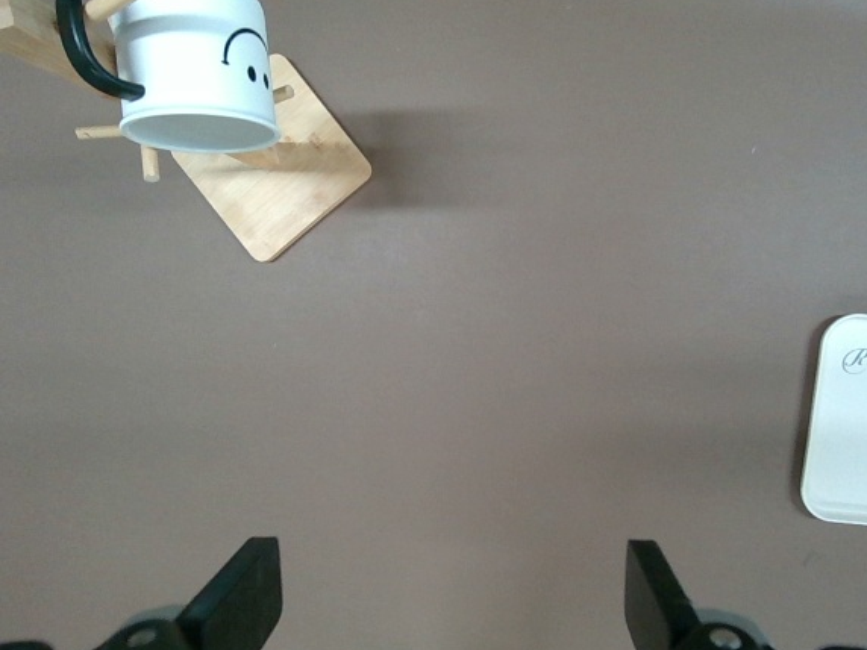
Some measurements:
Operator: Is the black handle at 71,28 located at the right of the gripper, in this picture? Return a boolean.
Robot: false
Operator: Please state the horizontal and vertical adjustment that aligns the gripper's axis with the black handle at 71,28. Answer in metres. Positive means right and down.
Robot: -0.206, -0.215
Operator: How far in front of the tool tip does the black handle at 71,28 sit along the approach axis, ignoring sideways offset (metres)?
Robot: 0.157
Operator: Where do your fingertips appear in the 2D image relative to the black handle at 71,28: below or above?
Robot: below
